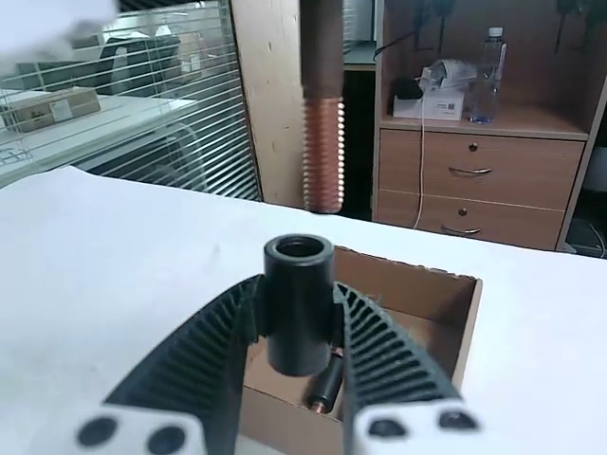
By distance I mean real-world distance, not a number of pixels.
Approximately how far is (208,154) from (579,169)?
3.853ft

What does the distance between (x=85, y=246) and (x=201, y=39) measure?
1.02 meters

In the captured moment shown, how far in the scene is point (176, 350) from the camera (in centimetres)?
10.2

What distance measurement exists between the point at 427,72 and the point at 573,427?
4.812 feet

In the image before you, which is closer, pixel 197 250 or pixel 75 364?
pixel 75 364

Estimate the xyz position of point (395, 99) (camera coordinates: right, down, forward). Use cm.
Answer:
(30.4, -46.5, 154.6)

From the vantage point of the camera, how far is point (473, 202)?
153.6 centimetres

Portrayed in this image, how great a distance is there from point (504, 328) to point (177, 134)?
3.539 ft

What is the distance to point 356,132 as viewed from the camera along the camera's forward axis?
2380 millimetres

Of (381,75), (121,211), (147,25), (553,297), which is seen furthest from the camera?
(381,75)

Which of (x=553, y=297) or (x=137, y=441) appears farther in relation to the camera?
(x=553, y=297)

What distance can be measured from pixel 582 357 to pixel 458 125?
1.26m

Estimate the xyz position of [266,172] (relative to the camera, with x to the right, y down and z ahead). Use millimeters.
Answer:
(-177, -220, 1685)

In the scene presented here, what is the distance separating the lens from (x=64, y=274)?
0.45 meters

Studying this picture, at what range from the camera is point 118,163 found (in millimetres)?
1062

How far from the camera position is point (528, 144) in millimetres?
1379

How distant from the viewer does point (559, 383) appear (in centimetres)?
30.6

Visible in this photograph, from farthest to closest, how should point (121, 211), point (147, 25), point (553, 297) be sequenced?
point (147, 25) → point (121, 211) → point (553, 297)

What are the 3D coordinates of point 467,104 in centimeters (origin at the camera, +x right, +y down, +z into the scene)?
(54.9, -43.5, 151.6)

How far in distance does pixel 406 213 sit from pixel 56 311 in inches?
55.27

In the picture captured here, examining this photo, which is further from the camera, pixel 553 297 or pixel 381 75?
pixel 381 75

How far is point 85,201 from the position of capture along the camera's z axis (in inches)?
24.04

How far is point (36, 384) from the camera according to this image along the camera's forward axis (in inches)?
12.39
